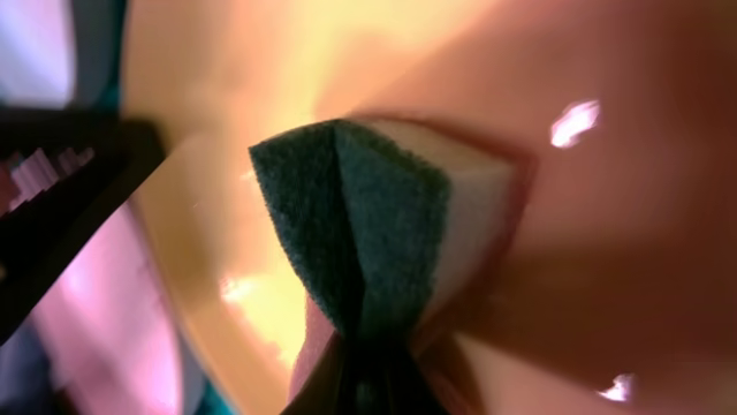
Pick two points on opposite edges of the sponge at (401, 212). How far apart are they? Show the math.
Actual size ≈ 4.8 cm
Edges: (289, 256), (511, 170)
Apparent size = √((511 − 289)² + (256 − 170)²) = 238 px
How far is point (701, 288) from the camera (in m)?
0.066
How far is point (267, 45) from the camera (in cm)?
10.4
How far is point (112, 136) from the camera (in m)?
0.118
